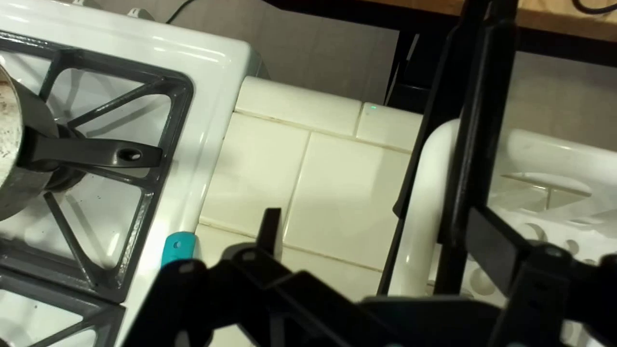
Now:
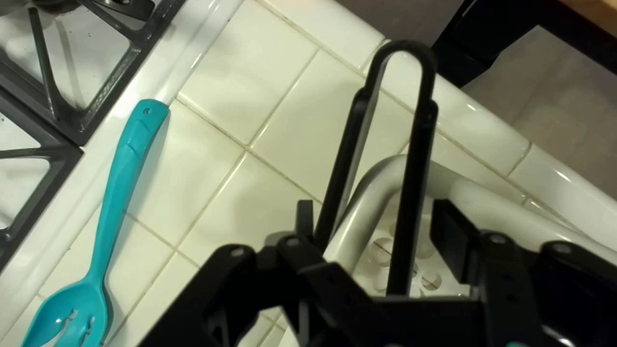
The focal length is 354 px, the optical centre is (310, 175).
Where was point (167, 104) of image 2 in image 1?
[192, 231]
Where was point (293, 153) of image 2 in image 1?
[323, 231]
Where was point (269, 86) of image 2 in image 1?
[279, 180]
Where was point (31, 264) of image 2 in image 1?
out of view
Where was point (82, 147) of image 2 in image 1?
[122, 303]
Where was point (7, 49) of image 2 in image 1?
[25, 238]
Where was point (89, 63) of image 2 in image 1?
[105, 222]
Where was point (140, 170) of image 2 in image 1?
hidden
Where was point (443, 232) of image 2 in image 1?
on the gripper
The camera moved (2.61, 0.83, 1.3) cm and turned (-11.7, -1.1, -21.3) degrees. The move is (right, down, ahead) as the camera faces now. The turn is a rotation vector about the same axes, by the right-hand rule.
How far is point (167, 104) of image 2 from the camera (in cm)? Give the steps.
Same point in image 1: (192, 231)
Lens distortion: small
Without the rotation = (192, 231) rotated by (11.7, 1.1, 21.3) degrees = (200, 115)
Shift in x = 200 - 167 = 33 px
Pixels from centre = 200 - 310 = -110 px
Depth = (focal length * move right - pixels from centre * move ahead) / shift = (354 * 2.61 - (-110) * 1.3) / 33 = (923.94 - (-143)) / 33 = 1066.94 / 33 = 32.3 cm
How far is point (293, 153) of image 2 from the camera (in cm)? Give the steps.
Same point in image 1: (323, 231)
Lens distortion: small
Without the rotation = (323, 231) rotated by (11.7, 1.1, 21.3) degrees = (322, 162)
Shift in x = 322 - 293 = 29 px
Pixels from centre = 322 - 310 = 12 px
Depth = (focal length * move right - pixels from centre * move ahead) / shift = (354 * 2.61 - 12 * 1.3) / 29 = (923.94 - 15.6) / 29 = 908.34 / 29 = 31.3 cm
